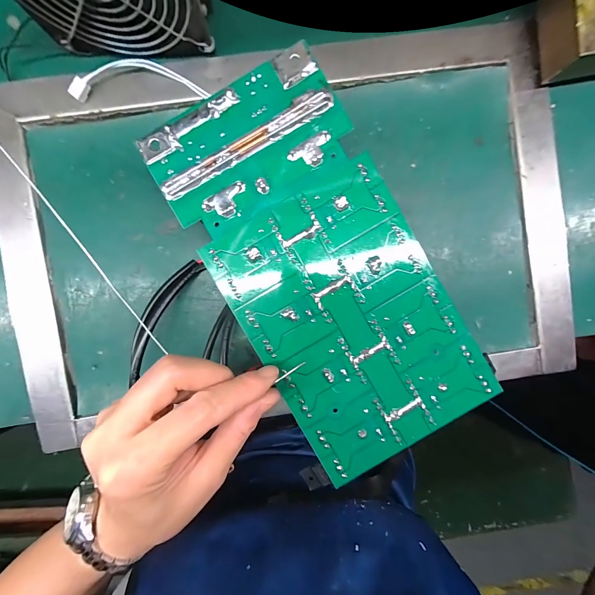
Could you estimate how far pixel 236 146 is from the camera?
0.184m

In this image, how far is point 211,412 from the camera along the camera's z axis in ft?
0.438

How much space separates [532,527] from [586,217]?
142.1cm

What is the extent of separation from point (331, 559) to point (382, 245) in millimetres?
195

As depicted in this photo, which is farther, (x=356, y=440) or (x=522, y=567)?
(x=522, y=567)

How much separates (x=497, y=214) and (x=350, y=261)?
6.17 inches

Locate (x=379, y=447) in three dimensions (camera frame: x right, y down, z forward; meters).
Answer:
(0.054, 0.099, 0.189)

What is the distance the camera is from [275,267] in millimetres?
187

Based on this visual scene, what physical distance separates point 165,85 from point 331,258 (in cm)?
19.6

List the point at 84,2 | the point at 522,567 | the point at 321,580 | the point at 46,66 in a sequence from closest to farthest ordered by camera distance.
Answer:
the point at 321,580 < the point at 84,2 < the point at 46,66 < the point at 522,567

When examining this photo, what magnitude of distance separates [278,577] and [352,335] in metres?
0.143

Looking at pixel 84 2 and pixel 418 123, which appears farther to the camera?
pixel 418 123

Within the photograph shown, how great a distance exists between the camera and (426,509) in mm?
1061

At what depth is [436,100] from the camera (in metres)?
0.241

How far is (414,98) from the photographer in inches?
9.50

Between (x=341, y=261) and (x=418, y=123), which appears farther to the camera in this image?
(x=418, y=123)

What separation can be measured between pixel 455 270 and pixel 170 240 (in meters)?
0.244

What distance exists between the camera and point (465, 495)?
43.34 inches

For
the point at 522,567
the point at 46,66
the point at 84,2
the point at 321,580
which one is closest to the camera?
the point at 321,580

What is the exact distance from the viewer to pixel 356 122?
241mm

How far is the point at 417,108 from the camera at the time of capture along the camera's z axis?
0.796 ft

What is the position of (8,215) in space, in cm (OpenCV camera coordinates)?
(-23.3, -6.6, 23.0)

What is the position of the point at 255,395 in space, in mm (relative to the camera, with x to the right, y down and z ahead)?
(-22, 51, 148)
